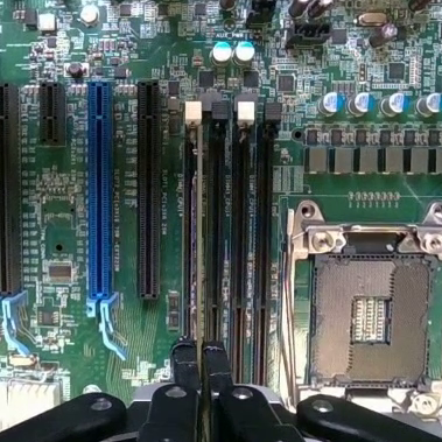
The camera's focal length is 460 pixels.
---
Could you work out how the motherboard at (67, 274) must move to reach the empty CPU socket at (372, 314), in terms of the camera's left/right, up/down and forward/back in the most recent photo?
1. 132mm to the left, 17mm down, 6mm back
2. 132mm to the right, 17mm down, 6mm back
2.
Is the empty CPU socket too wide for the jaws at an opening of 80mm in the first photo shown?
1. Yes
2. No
2.
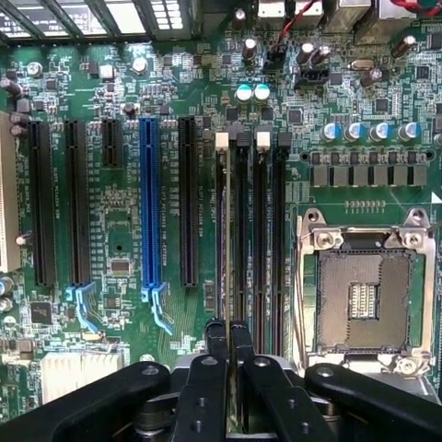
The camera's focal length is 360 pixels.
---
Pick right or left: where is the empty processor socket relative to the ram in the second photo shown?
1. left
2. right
2.
